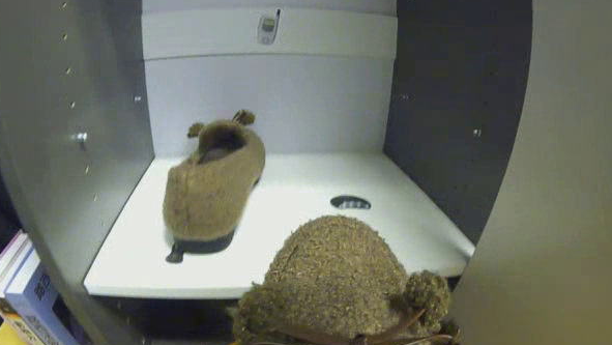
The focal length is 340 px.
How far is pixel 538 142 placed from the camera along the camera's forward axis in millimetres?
196

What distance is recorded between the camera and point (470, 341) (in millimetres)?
251

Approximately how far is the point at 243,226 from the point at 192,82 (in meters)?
0.258

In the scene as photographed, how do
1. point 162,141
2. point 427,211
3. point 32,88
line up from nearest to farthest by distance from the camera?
point 32,88 → point 427,211 → point 162,141

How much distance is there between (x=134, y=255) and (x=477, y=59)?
36.9cm

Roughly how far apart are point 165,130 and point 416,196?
0.359 meters

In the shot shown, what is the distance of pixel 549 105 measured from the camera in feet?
0.599

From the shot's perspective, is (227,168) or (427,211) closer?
(227,168)

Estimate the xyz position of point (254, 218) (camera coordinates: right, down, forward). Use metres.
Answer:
(-0.049, 0.050, 0.320)

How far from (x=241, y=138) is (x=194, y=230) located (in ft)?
0.483

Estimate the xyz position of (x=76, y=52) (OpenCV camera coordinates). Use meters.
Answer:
(-0.187, -0.121, 0.220)

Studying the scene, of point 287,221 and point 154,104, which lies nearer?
point 287,221

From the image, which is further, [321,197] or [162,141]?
[162,141]

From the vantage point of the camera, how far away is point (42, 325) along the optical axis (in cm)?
29.3

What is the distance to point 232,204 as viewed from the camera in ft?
0.892

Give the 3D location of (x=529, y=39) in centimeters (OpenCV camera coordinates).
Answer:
(17.4, -12.0, 20.0)

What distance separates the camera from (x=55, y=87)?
19.3 centimetres

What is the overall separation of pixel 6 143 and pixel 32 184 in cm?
3.9

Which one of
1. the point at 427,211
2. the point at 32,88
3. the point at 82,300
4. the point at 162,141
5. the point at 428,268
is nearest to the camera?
the point at 32,88

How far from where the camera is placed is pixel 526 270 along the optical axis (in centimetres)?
20.3

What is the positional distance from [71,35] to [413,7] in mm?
383

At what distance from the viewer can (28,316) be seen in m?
0.279

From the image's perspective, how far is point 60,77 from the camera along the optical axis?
0.655ft
